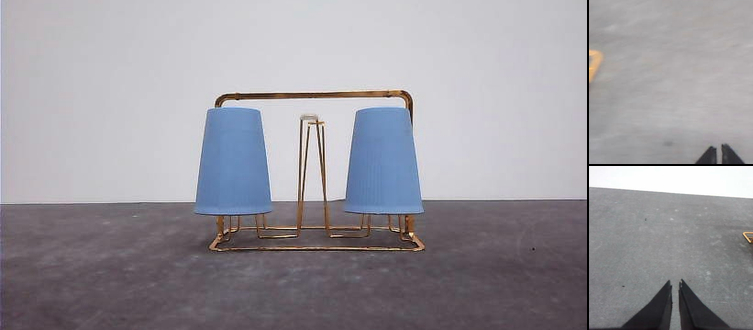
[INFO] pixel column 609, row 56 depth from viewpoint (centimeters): 41.5
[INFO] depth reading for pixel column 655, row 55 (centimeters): 41.4
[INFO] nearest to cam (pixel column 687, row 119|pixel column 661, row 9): pixel column 687, row 119
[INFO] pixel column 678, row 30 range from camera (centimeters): 44.3
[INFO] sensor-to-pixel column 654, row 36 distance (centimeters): 43.7
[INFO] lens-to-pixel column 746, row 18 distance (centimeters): 45.8
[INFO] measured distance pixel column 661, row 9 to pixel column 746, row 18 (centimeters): 13.8
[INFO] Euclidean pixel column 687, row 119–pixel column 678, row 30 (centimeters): 15.8
